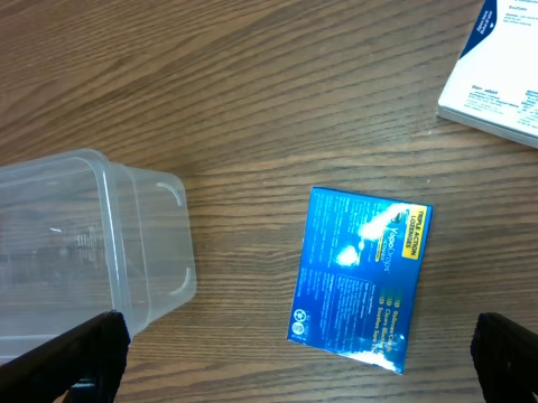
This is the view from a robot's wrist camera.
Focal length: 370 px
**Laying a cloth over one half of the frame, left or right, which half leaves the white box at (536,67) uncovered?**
Left

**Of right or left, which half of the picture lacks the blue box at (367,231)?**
Left

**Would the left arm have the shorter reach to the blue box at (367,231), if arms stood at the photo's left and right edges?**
No

